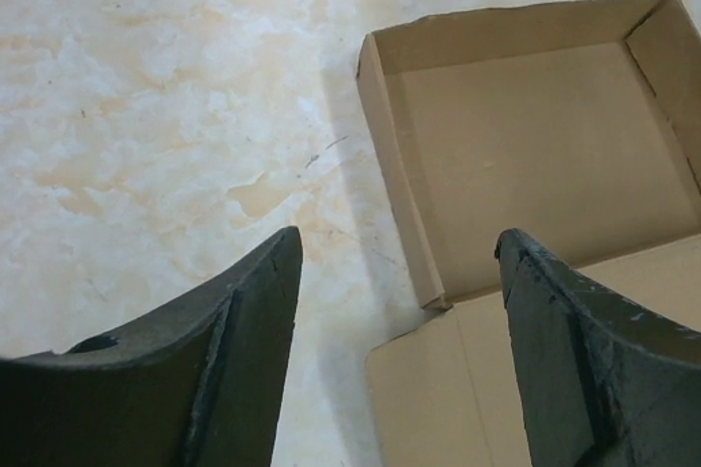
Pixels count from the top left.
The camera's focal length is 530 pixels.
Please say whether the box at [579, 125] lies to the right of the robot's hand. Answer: Yes
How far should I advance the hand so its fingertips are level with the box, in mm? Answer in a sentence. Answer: I'd say 232 mm.
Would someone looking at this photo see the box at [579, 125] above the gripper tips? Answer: Yes.
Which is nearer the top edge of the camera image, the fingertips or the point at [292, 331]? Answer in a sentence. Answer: The fingertips are closer to the top edge than the point at [292, 331].
